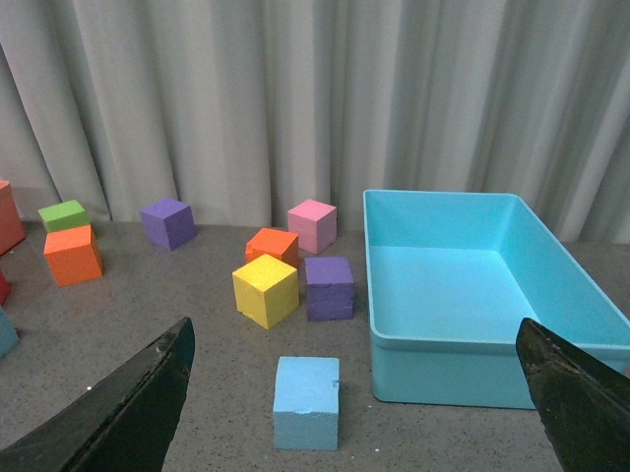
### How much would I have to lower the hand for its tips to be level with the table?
10.8 inches

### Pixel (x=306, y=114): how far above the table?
8.0 inches

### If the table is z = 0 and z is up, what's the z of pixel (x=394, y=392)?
0.9 inches

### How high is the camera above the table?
13.6 inches

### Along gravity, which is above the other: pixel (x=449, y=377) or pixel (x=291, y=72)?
pixel (x=291, y=72)

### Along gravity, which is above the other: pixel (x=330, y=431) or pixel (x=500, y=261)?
pixel (x=330, y=431)

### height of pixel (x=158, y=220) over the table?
2.1 inches

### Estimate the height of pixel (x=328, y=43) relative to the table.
12.1 inches

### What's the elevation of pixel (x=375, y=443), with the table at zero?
0.0 inches

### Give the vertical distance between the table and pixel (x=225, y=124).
7.4 inches

